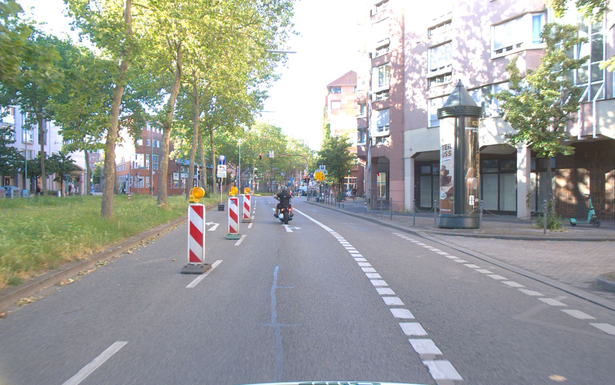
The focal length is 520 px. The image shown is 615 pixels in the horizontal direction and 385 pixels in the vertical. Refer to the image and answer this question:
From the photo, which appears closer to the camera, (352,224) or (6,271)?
(6,271)

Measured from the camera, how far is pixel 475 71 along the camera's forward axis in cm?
2610

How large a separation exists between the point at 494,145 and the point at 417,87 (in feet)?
21.4

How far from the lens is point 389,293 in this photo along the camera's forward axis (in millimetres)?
7852

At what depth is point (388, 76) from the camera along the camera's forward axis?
33417 mm

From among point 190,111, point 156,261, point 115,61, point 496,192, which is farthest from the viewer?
point 190,111

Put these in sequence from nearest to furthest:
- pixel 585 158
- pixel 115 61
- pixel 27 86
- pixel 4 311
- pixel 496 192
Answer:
1. pixel 4 311
2. pixel 27 86
3. pixel 115 61
4. pixel 585 158
5. pixel 496 192

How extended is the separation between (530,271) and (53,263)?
8.81 meters

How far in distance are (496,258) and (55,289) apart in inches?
368

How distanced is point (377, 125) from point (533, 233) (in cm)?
1807

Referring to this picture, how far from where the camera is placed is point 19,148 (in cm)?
7105

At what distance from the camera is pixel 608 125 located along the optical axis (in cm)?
2010

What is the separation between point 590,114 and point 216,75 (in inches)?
955

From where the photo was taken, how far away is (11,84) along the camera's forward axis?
709cm

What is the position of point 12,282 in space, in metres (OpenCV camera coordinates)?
(-4.08, 1.21, 7.04)

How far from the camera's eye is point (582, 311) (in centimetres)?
688

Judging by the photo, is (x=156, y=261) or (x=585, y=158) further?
(x=585, y=158)

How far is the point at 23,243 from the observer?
8.96 meters

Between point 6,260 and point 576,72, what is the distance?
72.0ft

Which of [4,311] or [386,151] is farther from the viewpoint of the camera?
[386,151]

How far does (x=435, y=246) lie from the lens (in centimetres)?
1468

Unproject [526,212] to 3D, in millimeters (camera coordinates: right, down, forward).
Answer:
(9718, 994, 23494)

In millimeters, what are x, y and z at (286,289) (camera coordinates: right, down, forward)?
(-411, 1491, 8057)
